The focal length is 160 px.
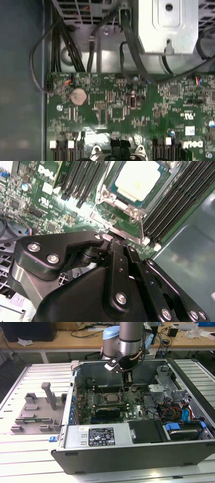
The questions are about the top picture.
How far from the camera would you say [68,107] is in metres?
0.200

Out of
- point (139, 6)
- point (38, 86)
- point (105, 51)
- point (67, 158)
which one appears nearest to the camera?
point (139, 6)

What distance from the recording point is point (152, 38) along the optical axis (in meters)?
0.124

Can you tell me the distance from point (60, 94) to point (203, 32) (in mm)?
215

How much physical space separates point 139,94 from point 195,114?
8.1 centimetres

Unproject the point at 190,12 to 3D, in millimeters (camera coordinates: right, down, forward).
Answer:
(66, -54, 126)

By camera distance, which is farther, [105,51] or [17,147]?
[105,51]

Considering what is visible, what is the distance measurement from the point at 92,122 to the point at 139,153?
0.072 meters

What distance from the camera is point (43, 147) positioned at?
0.192 m

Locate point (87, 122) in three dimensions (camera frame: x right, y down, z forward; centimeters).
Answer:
(-2.5, 5.4, 20.1)

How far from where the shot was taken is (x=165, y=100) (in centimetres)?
20.7

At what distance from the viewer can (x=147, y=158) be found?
20.1 cm

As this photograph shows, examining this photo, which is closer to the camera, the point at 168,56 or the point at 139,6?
the point at 139,6

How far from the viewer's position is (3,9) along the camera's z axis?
4.64 inches

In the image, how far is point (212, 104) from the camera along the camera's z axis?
0.210m

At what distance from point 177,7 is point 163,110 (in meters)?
0.127

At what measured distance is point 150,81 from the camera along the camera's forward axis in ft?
0.572

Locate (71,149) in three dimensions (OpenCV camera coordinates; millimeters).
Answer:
(-45, 86, 195)

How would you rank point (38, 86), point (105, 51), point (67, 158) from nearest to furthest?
point (38, 86) → point (67, 158) → point (105, 51)

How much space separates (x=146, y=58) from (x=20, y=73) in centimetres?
15.6

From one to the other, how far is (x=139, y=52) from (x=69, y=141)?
12.7 centimetres

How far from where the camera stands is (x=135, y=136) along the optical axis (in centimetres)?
20.3
